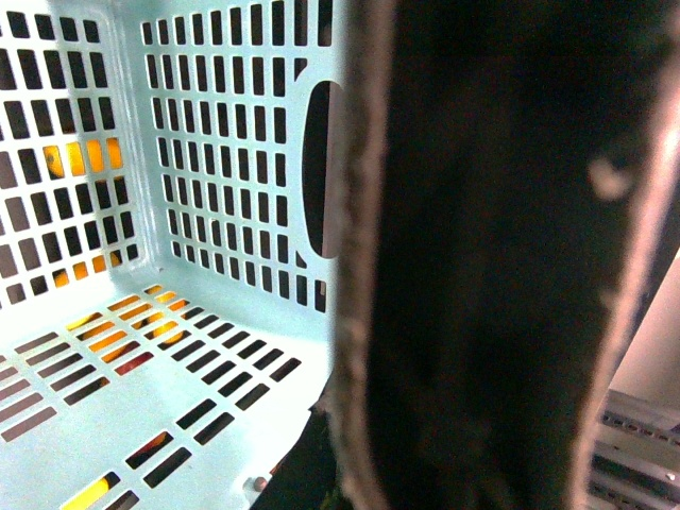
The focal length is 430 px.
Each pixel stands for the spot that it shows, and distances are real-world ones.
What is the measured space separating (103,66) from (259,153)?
0.392 ft

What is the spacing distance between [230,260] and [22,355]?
14.0cm

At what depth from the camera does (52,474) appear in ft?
0.653

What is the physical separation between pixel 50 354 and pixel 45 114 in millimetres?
149

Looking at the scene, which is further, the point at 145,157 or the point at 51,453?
the point at 145,157

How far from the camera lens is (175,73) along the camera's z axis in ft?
0.887

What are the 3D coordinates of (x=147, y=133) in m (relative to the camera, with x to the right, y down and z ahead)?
(-0.135, -0.090, 0.296)

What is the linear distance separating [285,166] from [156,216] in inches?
4.99

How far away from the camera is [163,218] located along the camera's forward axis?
1.050ft

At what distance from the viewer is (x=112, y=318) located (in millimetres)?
292

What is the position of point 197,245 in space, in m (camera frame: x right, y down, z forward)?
(-0.106, -0.011, 0.316)

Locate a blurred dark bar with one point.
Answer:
[479,256]

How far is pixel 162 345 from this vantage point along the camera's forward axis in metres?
0.270

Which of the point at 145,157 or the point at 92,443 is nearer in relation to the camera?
the point at 92,443

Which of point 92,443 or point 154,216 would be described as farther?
point 154,216

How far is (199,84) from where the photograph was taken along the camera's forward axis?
0.875 feet

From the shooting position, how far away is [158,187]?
310 mm

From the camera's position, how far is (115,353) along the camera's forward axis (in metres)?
0.265
